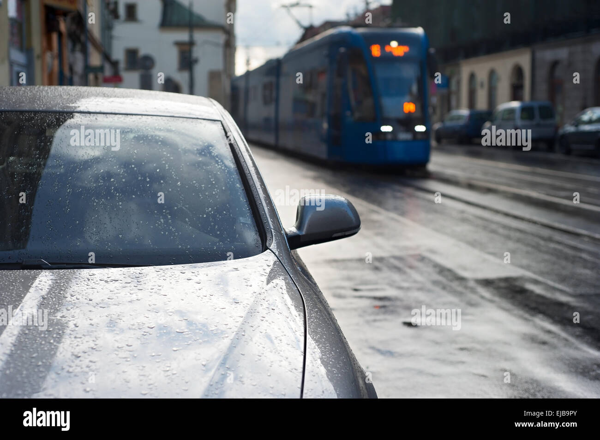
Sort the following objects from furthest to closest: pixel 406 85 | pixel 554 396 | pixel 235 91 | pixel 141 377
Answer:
pixel 235 91 > pixel 406 85 > pixel 554 396 > pixel 141 377

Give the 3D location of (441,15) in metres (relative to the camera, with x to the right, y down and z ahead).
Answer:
(9.71, -14.04, 55.81)

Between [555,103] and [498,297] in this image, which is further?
[555,103]

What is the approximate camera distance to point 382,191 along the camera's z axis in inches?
580

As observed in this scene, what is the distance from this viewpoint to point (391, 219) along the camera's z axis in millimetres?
11023

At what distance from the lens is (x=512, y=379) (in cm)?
445

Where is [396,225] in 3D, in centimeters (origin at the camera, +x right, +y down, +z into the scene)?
(124, 7, 1045)

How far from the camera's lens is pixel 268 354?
1880 millimetres

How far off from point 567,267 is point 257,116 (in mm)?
23836

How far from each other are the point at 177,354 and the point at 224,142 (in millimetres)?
1316

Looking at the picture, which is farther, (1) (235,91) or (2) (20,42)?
(1) (235,91)

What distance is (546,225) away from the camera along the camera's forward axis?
10547mm

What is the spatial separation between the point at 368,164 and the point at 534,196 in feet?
23.9

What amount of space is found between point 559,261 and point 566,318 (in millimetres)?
2325

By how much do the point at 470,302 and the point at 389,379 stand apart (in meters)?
2.07

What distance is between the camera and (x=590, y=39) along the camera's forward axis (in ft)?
118

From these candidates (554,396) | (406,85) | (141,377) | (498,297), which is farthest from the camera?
(406,85)

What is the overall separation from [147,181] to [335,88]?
1654 cm

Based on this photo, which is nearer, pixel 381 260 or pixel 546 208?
pixel 381 260

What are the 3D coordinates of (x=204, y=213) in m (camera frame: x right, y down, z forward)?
(-0.32, -0.02, 2.70)

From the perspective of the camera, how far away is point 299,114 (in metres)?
22.6

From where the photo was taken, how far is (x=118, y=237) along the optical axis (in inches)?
100.0

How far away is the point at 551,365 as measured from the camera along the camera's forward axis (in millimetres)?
4723
